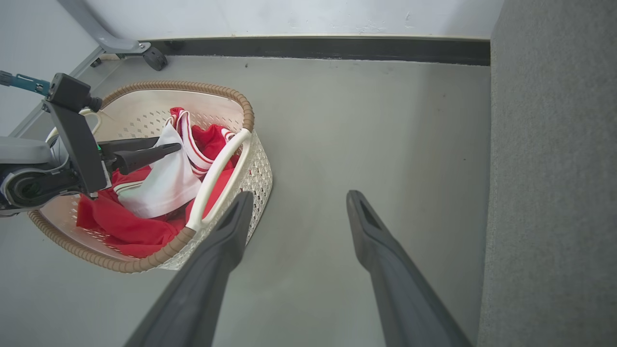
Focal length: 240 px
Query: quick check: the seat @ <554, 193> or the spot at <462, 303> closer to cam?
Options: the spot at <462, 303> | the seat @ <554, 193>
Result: the seat @ <554, 193>
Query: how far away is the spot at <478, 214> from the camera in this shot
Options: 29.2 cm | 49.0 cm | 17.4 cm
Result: 29.2 cm
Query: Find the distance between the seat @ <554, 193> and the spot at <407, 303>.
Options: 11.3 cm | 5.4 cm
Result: 11.3 cm
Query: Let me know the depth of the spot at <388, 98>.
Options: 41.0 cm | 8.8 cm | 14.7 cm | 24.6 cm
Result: 41.0 cm
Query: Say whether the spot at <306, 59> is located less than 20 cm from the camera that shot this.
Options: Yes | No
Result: No
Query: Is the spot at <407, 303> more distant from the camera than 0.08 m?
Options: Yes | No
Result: No
